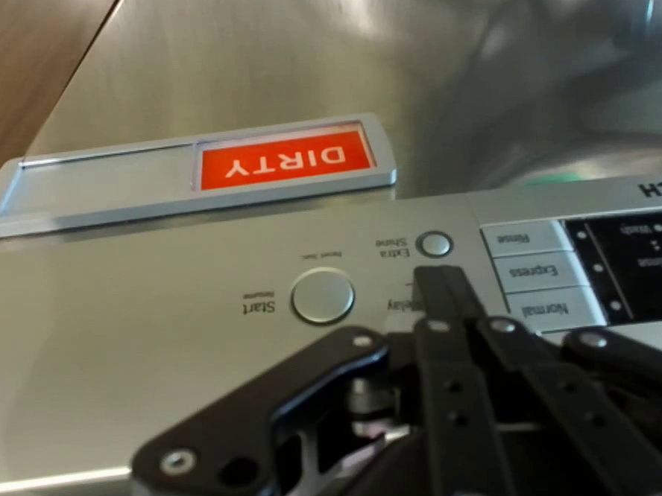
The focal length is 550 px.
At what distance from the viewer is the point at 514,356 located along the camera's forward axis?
4.50 inches

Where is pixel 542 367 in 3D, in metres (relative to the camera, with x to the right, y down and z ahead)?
(0.040, 0.023, 0.104)

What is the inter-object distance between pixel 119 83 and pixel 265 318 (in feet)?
0.785

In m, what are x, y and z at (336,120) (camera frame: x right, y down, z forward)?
(0.003, -0.063, 0.270)

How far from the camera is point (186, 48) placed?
1.276 feet

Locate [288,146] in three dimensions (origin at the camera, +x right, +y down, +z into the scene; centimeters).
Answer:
(-2.0, -4.8, 25.8)

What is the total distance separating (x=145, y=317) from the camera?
7.32 inches

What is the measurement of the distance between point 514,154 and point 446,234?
95mm

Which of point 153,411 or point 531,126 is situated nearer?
point 153,411

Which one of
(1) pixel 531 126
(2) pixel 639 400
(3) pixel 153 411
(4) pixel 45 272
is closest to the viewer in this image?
(2) pixel 639 400

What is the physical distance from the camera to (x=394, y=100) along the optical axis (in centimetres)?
31.5

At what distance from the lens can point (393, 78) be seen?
13.31 inches

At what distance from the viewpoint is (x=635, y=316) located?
17.4cm

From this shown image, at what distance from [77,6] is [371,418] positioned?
1.605 feet

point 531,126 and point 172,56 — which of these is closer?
point 531,126

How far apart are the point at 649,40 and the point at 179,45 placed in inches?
12.82

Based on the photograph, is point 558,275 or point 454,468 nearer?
point 454,468

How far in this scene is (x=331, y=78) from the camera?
0.341 meters

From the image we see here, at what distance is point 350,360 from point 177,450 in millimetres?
39

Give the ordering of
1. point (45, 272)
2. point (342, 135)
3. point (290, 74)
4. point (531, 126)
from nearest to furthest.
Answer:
point (45, 272) < point (342, 135) < point (531, 126) < point (290, 74)

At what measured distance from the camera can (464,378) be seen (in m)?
0.099

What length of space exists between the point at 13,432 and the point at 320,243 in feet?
0.371

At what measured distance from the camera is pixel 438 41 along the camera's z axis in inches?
15.01
